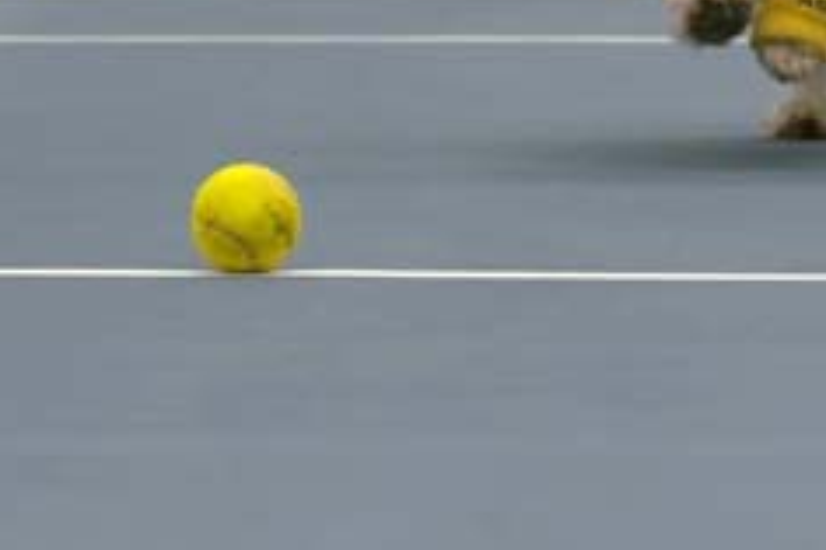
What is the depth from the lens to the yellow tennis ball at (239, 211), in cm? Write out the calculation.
Edge pixels: (188, 218), (303, 218)
Actual size across the view: about 10.7 cm
Size in pixels = 303 - 188 = 115 px
Focal length: about 10470 px
Depth = focal length * actual size / size in pixels = 10470 * 10.7 / 115 = 974.2 cm
